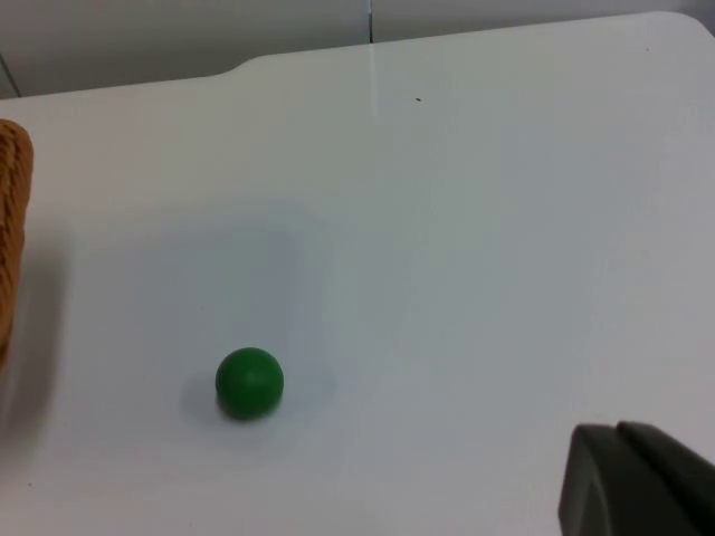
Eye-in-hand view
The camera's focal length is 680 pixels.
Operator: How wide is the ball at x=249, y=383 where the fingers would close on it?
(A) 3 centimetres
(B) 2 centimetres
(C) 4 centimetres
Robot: (C) 4 centimetres
